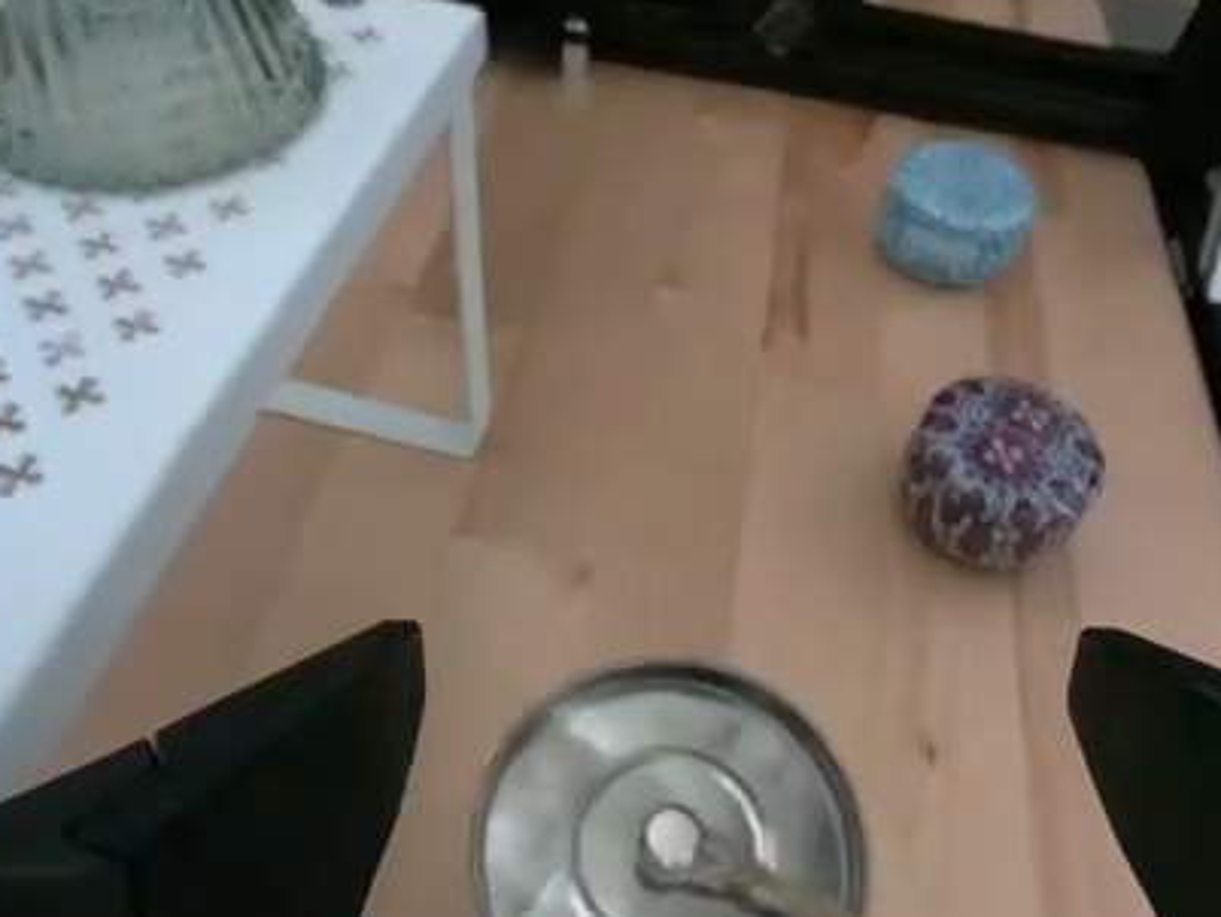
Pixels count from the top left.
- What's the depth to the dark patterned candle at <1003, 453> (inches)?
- Maybe 12.6 inches.
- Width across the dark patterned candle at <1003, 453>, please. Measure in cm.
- 5.9 centimetres or so.
